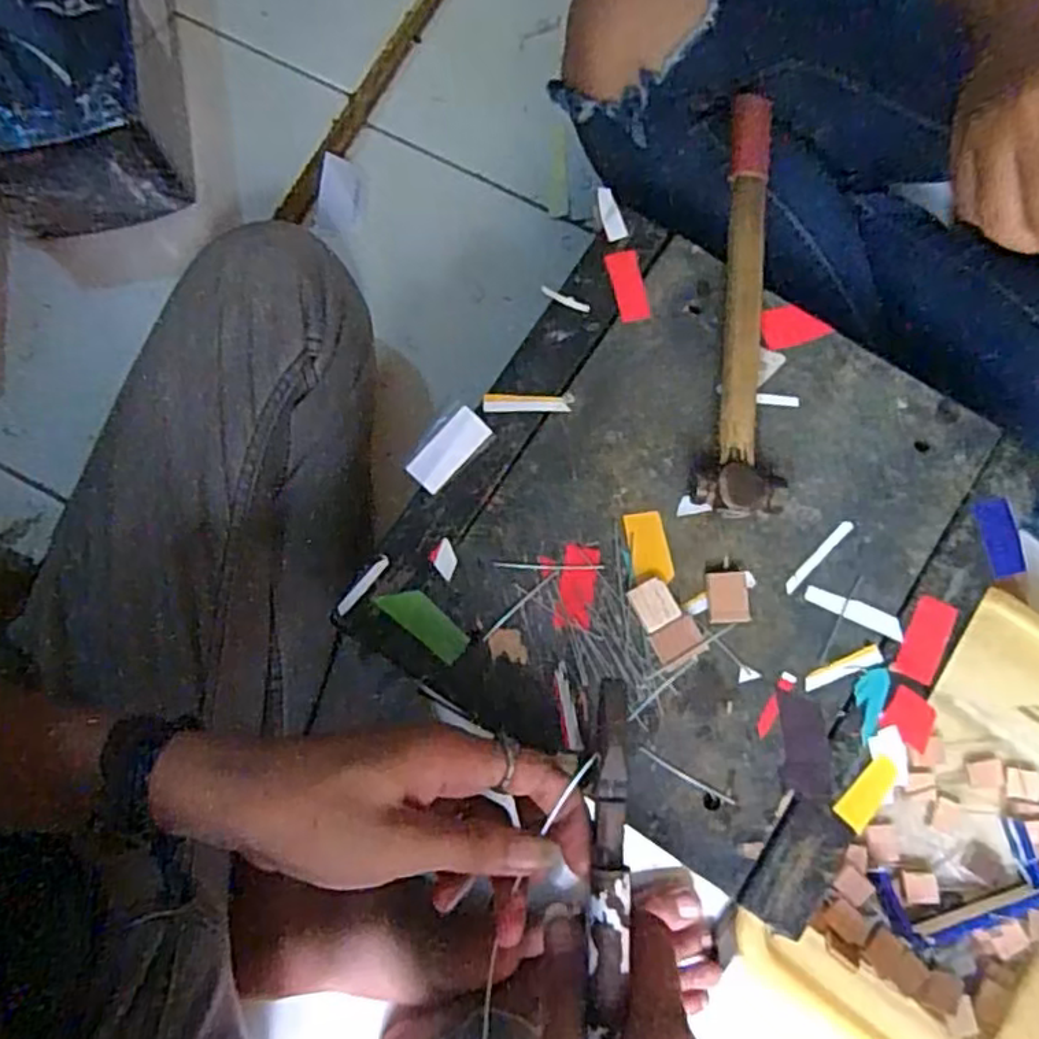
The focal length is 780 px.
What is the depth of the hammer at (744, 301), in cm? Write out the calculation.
Edge pixels: (768, 100), (726, 512)
Physical span across the view ~ 22.4 cm
Apparent span = sqrt((768 - 726)**2 + (512 - 100)**2) = 414 px
Distance from the camera = focal length * physical span / apparent span = 780 * 22.4 / 414 = 42.2 cm
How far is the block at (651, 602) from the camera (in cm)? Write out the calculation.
Edge pixels: (640, 582), (666, 626)
Physical span across the view ~ 2.5 cm
Apparent span = sqrt((666 - 640)**2 + (626 - 582)**2) = 51 px
Distance from the camera = focal length * physical span / apparent span = 780 * 2.5 / 51 = 38.2 cm
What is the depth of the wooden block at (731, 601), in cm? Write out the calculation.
Edge pixels: (728, 571), (728, 624)
Physical span across the view ~ 2.7 cm
Apparent span = 624 - 571 = 53 px
Distance from the camera = focal length * physical span / apparent span = 780 * 2.7 / 53 = 39.7 cm
